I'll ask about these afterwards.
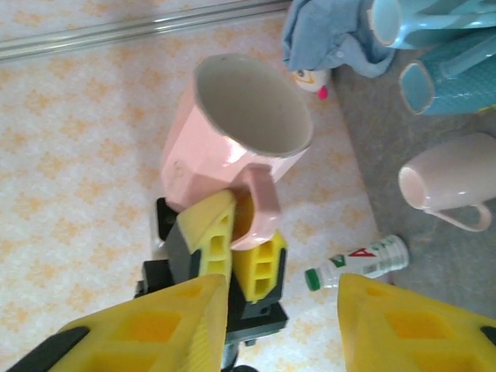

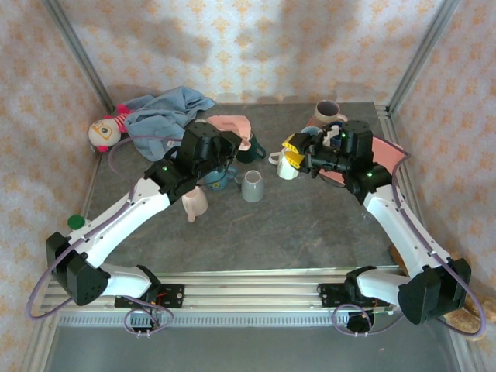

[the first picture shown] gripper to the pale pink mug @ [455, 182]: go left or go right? right
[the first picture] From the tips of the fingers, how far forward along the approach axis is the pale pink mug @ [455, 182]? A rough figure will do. 25 centimetres
